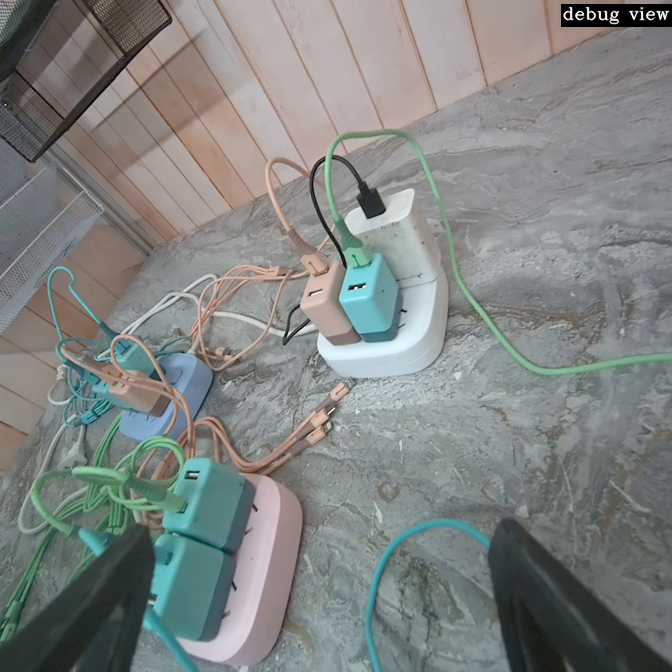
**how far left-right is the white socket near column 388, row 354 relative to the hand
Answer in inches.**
2.2 right

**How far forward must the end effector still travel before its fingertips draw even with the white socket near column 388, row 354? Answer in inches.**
6.4

